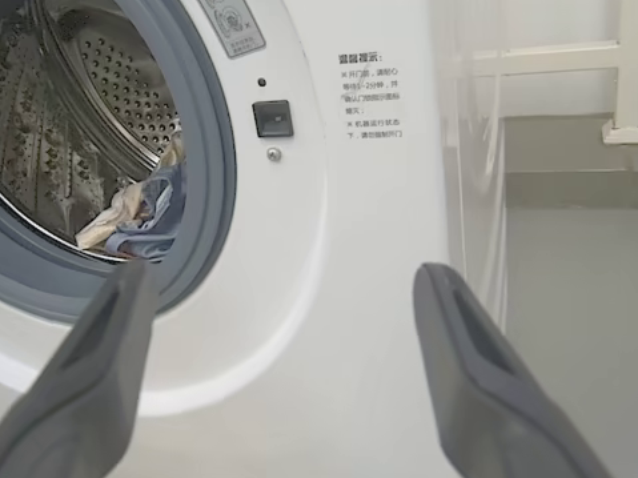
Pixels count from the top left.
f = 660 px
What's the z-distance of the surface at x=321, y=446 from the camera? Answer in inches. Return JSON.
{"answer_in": 17.9}

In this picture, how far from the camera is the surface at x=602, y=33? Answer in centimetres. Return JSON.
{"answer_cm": 96.5}

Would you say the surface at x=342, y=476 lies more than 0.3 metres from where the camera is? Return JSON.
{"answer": true}

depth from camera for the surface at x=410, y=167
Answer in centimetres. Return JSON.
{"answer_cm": 33.0}

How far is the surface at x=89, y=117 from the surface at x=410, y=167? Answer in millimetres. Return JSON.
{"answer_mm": 505}

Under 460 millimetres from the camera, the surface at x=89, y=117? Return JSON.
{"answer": false}

